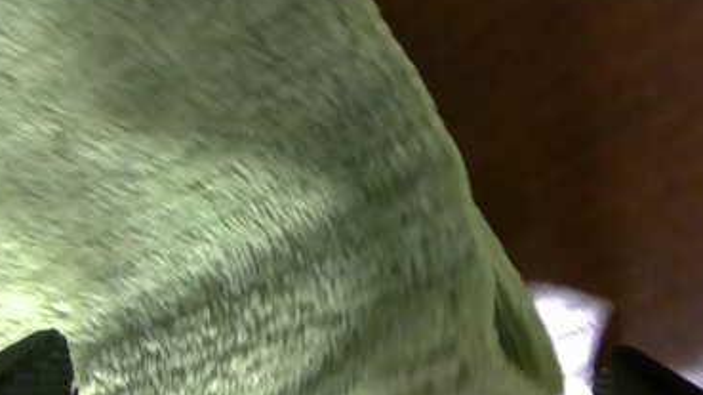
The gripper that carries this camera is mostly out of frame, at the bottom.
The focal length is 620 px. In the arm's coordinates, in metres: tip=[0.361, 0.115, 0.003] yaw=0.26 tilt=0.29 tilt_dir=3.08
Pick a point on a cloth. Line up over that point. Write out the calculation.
Cloth: pixel (84, 126)
Where the gripper would land: (330, 388)
Offset right in the picture ≈ -0.043 m
Offset up in the picture ≈ 0.036 m
Picture right, in the arm's axes = (cos(yaw), sin(yaw)) = (cos(0.26), sin(0.26)) = (0.966, 0.257)
Picture up, in the arm's axes = (-sin(yaw), cos(yaw)) = (-0.257, 0.966)
Move = offset right × picture right + offset up × picture up = -0.043 × (0.966, 0.257) + 0.036 × (-0.257, 0.966) = (-0.051, 0.024) m
New position = tip + move = (0.361, 0.115) + (-0.051, 0.024) = (0.310, 0.139) m
Distance to move = √((-0.051)² + 0.024²) = 0.056 m
Lined up to begin with (within 0.02 m)? 0.056 ≥ 0.02, so no
